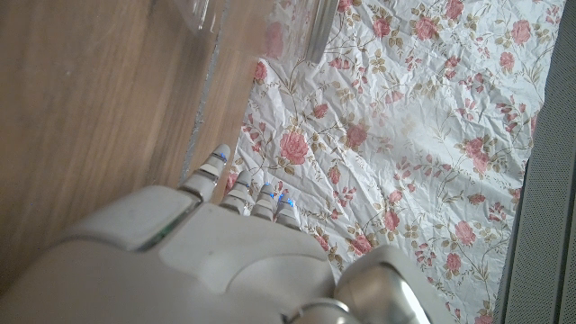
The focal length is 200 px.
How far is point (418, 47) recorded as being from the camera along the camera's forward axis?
0.553m

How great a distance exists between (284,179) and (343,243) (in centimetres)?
22.4

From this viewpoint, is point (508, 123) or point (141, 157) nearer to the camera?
point (141, 157)

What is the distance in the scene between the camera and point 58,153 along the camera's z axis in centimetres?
10.5

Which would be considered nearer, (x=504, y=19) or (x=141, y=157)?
(x=141, y=157)

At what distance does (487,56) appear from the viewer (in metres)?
0.566

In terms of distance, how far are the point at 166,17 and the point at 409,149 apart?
0.585 metres

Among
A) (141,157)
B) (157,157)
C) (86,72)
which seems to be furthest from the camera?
(157,157)

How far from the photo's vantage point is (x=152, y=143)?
0.180 meters

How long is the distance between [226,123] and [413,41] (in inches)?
21.45

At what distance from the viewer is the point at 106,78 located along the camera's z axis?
12.1 cm

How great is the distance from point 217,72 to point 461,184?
67.1 centimetres

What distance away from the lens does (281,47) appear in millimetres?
222

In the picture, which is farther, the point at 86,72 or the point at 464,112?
the point at 464,112

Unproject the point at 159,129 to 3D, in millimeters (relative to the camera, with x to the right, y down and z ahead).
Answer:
(-121, -34, 185)

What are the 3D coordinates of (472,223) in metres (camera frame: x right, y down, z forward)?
(0.516, 0.143, 0.572)

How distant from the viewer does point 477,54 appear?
1.849 feet

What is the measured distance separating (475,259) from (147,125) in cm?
80.6

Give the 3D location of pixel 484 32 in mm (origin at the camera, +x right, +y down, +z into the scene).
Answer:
(542, -353, 565)

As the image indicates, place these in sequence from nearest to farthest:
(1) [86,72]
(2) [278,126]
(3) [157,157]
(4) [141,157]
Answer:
(1) [86,72]
(4) [141,157]
(3) [157,157]
(2) [278,126]

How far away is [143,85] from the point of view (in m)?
0.152

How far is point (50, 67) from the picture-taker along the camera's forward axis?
93mm

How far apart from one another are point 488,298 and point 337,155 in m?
0.576
